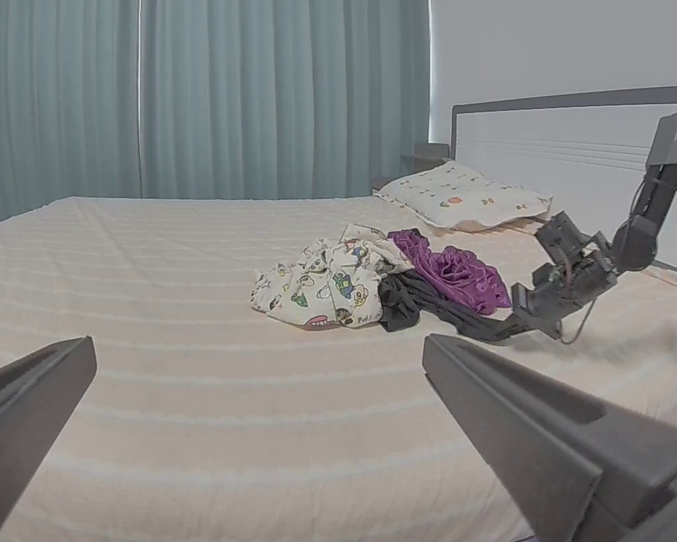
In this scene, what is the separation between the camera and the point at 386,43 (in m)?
1.765

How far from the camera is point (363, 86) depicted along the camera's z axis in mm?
1831

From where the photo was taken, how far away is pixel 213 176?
1.829 meters

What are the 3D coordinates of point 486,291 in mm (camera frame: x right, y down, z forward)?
(290, 47, 706)

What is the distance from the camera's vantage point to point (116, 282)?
2.214 feet

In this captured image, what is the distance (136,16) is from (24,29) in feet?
2.510

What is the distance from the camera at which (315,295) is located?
612 mm

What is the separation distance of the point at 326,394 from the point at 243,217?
37.18 inches

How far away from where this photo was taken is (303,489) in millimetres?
345

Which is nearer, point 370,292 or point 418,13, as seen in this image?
point 370,292

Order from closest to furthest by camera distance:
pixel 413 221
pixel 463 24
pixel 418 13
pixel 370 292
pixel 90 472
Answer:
1. pixel 90 472
2. pixel 370 292
3. pixel 413 221
4. pixel 463 24
5. pixel 418 13

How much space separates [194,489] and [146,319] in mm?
346

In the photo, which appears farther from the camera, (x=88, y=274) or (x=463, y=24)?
(x=463, y=24)

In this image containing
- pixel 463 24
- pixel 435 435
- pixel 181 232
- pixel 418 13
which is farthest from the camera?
pixel 418 13

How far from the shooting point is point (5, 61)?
1247mm

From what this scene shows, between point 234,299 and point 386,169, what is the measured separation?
1.607m

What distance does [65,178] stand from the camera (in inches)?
64.44

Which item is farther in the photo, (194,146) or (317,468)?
(194,146)

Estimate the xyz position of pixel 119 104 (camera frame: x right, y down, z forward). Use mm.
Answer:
(-1191, -874, 1541)

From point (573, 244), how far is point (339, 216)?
0.952m

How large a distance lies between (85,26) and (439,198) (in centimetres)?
205.1

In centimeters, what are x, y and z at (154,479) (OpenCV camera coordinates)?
(-16.9, 22.2, 31.6)

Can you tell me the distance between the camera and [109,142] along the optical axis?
5.294 ft
